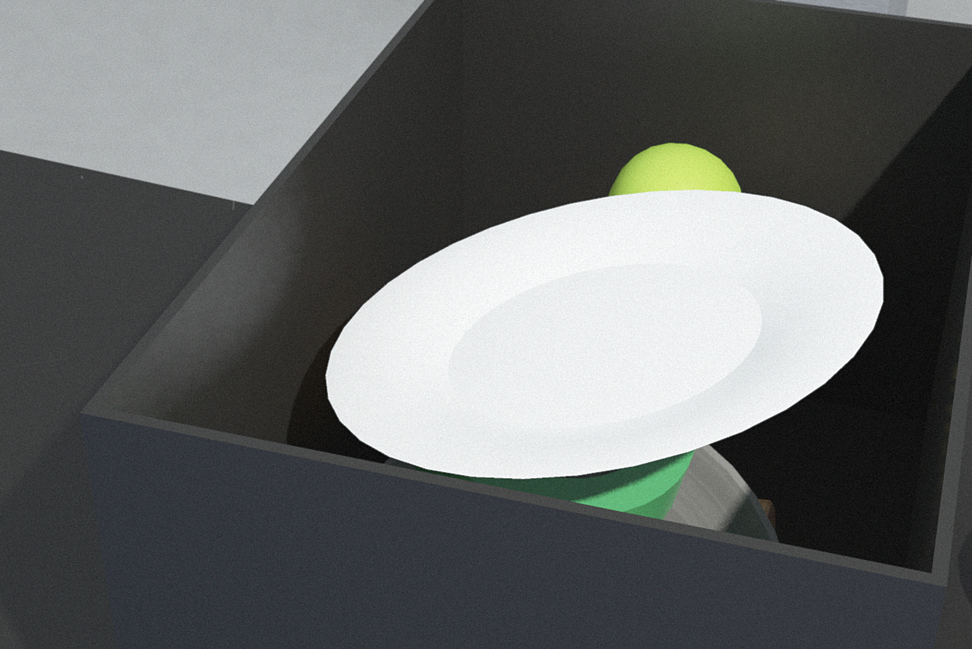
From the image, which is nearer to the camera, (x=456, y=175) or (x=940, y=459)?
(x=940, y=459)

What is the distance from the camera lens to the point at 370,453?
0.81m

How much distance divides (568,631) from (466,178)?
1.347ft

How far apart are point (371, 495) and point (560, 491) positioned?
13.9cm

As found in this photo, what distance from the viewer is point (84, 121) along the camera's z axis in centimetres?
297.1

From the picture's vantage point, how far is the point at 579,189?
866 millimetres

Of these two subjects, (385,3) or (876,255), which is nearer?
(876,255)

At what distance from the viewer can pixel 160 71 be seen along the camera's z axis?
123.50 inches

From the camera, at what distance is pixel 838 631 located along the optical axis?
47.8 cm

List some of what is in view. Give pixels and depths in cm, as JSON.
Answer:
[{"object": "plate", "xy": [604, 333], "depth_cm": 64.4}]

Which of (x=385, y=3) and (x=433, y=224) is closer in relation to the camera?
(x=433, y=224)

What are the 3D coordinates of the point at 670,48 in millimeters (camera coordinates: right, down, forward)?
(88, -131, 809)

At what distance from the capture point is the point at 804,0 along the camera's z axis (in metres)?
2.80

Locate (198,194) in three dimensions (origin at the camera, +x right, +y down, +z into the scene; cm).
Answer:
(-18.2, -8.2, 107.4)

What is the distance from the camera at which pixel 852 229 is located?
83.3 centimetres

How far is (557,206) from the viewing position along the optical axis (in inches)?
34.46

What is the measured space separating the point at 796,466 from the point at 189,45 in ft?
8.41

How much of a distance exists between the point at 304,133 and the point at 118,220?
1.91 meters
